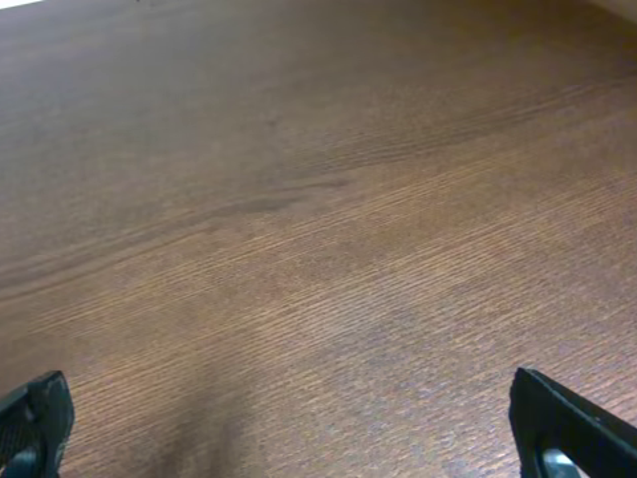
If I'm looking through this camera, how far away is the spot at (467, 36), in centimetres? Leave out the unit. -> 44.1
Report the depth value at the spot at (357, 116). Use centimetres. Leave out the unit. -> 35.2
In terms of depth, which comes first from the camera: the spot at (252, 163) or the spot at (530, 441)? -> spot at (530, 441)
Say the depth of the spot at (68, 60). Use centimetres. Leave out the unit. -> 39.4
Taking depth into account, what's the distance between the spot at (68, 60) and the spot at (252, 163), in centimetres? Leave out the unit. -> 24.2
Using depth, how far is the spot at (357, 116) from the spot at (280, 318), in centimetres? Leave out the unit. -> 19.1
